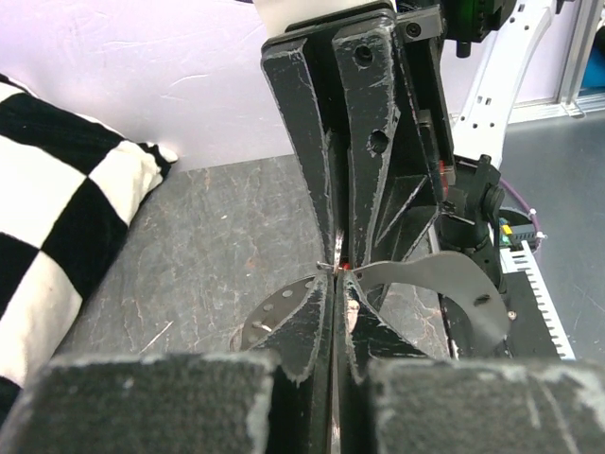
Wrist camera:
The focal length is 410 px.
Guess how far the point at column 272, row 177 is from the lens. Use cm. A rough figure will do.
76 centimeters.
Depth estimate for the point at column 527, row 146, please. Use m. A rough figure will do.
0.65 meters.
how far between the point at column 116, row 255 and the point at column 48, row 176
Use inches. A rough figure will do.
7 inches.
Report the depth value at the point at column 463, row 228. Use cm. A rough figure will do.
49 centimeters.
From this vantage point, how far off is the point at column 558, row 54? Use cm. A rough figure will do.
65 centimeters.
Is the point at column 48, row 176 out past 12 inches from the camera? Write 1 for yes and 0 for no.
1
